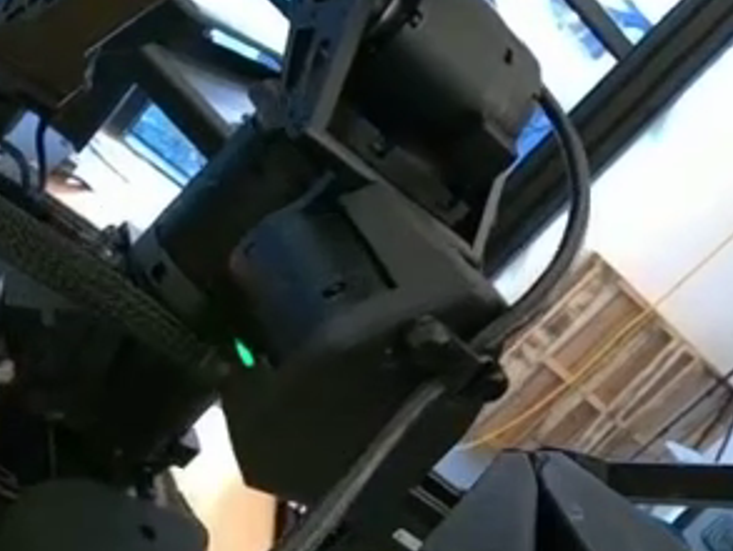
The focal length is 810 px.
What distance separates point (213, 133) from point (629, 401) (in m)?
2.827

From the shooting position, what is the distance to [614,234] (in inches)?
128.38

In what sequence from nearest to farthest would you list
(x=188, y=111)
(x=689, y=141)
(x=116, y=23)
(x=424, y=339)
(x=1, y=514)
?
1. (x=424, y=339)
2. (x=1, y=514)
3. (x=116, y=23)
4. (x=188, y=111)
5. (x=689, y=141)

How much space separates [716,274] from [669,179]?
44.0 cm

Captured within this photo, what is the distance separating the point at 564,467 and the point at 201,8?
1256 millimetres

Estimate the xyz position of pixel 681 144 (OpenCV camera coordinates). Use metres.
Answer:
(1.229, -0.510, 3.092)

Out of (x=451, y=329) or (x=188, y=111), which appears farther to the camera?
(x=188, y=111)

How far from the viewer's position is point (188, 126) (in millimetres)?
1143

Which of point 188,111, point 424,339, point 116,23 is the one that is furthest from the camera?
point 188,111

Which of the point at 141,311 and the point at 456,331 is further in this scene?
the point at 141,311

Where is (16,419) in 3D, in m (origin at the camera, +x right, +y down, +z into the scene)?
(-0.103, 0.043, 0.249)

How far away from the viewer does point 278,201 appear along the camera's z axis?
0.249 meters

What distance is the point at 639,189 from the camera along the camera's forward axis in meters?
3.188

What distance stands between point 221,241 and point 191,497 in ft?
1.269

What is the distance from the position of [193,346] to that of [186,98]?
94.1cm

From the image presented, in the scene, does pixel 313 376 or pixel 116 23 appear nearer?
pixel 313 376

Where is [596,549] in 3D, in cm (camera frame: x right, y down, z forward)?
(2.1, 2.5, 7.2)

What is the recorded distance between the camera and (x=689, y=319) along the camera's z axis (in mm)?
3264

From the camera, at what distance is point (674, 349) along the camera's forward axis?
11.095ft

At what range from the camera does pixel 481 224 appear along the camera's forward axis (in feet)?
0.864

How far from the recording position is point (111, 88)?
1161mm

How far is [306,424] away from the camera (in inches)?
8.49

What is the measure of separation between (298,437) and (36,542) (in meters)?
0.078
